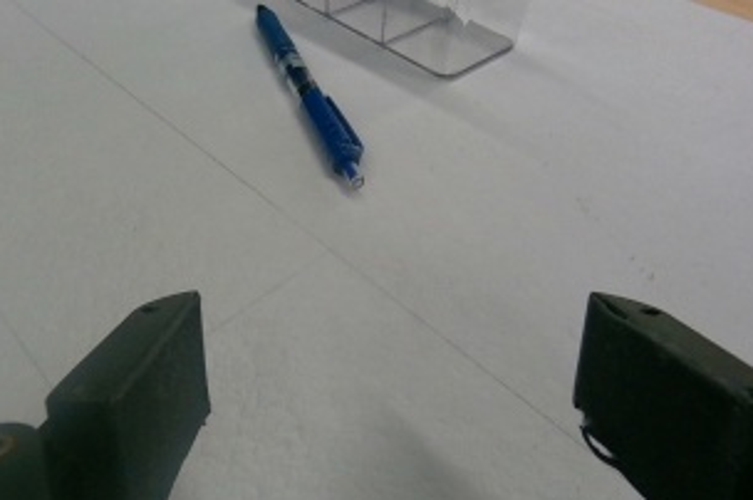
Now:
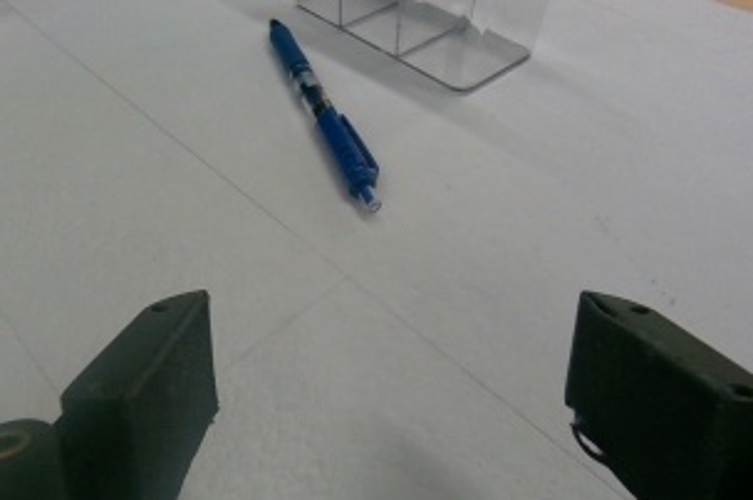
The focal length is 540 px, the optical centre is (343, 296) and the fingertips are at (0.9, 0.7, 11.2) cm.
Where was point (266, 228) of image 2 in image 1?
[249, 202]
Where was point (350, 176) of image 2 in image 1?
[334, 154]
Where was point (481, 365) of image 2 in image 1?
[464, 335]
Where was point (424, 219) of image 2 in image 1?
[408, 196]
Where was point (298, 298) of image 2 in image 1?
[280, 268]
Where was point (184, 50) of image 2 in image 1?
[170, 32]
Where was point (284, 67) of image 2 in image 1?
[269, 50]
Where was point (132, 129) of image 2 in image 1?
[115, 106]
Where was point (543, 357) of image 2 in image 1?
[526, 329]
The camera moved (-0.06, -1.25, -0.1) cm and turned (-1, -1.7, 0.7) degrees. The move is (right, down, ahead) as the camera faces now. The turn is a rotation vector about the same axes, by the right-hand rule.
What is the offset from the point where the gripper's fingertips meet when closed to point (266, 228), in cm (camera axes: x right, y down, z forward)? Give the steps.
In image 1: (249, 202)
Lens distortion: small
Corrected for the turn = (249, 202) rotated by (1, 1.7, -0.7) degrees = (264, 194)
Shift in y = 194 - 228 = -34 px
Pixels from centre = 194 - 296 = -102 px
Depth = (focal length * move down - pixels from centre * move ahead) / shift = (540 * (-1.25) - (-102) * (-0.1)) / (-34) = (-675 - 10.2) / (-34) = -685.2 / (-34) = 20.2 cm
Right of the camera = (x - centre x) * depth / focal length = (266 - 343) * 20.2 / 540 = -2.9 cm
Down from the camera = (y - centre y) * depth / focal length = (228 - 296) * 20.2 / 540 = -2.5 cm
Offset = (right, down, depth) - fingertips = (-2.9, -2.5, 20.2) - (0.9, 0.7, 11.2) = (-3.8, -3.2, 9.0) cm
Is that point where the fingertips would close? no
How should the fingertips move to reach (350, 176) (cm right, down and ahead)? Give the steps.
In image 1: (334, 154)
Lens distortion: small
Corrected for the turn = (334, 154) rotated by (1, 1.7, -0.7) degrees = (348, 144)
Shift in y = 144 - 176 = -32 px
Pixels from centre = 144 - 296 = -152 px
Depth = (focal length * move down - pixels from centre * move ahead) / shift = (540 * (-1.25) - (-152) * (-0.1)) / (-32) = (-675 - 15.2) / (-32) = -690.2 / (-32) = 21.6 cm
Right of the camera = (x - centre x) * depth / focal length = (350 - 343) * 21.6 / 540 = 0.3 cm
Down from the camera = (y - centre y) * depth / focal length = (176 - 296) * 21.6 / 540 = -4.8 cm
Offset = (right, down, depth) - fingertips = (0.3, -4.8, 21.6) - (0.9, 0.7, 11.2) = (-0.6, -5.5, 10.4) cm
Is that point where the fingertips would close? no
